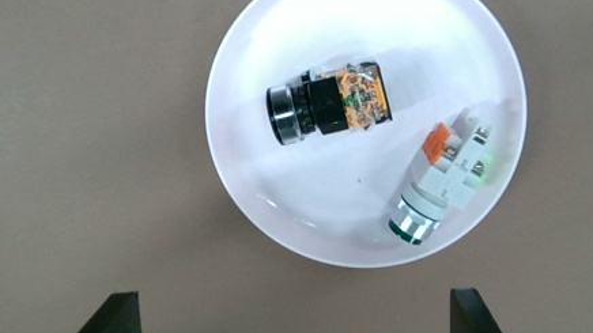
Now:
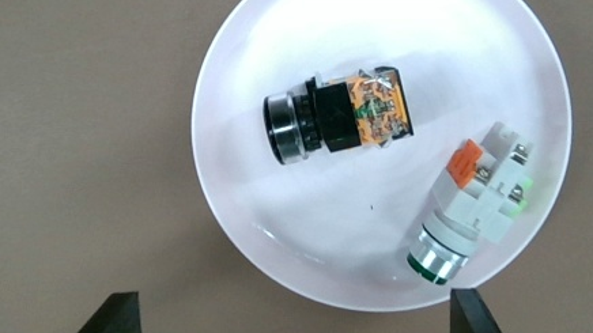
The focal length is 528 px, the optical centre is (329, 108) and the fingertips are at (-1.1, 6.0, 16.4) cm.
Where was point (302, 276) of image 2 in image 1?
[300, 238]
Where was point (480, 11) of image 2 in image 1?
[450, 14]
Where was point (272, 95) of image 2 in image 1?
[273, 87]
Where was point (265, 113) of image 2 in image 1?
[268, 102]
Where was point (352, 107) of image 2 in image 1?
[340, 97]
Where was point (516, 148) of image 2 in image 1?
[477, 131]
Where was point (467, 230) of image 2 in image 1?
[437, 199]
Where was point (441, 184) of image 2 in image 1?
[417, 160]
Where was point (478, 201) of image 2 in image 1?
[445, 175]
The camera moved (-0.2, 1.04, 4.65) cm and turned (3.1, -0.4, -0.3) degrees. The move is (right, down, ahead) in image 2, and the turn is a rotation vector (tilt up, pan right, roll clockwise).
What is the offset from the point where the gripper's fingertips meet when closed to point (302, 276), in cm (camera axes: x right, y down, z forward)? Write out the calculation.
Same point in image 1: (300, 238)
Lens distortion: small
With the camera's turn undone = (300, 238) rotated by (-3.1, 0.4, 0.3) degrees = (303, 269)
Shift in y = 269 − 276 = -7 px, too small to triangulate
Depth by eye ≈ 27.7 cm
Right of the camera = (x − centre x) × depth / focal length = (302 − 329) × 27.7 / 528 = -1.4 cm
Down from the camera = (y − centre y) × depth / focal length = (276 − 108) × 27.7 / 528 = 8.8 cm
From the fingertips = (right, down, depth) − fingertips = (-1.4, 8.8, 27.7) − (-1.1, 6.0, 16.4) = (-0.3, 2.8, 11.3) cm
Between the fingers? no
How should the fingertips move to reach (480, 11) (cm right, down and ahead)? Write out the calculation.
Same point in image 1: (450, 14)
Lens distortion: small
With the camera's turn undone = (450, 14) rotated by (-3.1, 0.4, 0.3) degrees = (453, 44)
Shift in y = 44 − 11 = 33 px
Pixels from centre = 44 − 108 = -64 px
Depth = (focal length × move down − pixels from centre × move ahead) / shift = (528 × 1.04 − (-64) × 4.65) / 33 = (549.12 − (-297.6)) / 33 = 846.72 / 33 = 25.7 cm
Right of the camera = (x − centre x) × depth / focal length = (480 − 329) × 25.7 / 528 = 7.3 cm
Down from the camera = (y − centre y) × depth / focal length = (11 − 108) × 25.7 / 528 = -4.7 cm
From the fingertips = (right, down, depth) − fingertips = (7.3, -4.7, 25.7) − (-1.1, 6.0, 16.4) = (8.4, -10.7, 9.3) cm
Between the fingers? no
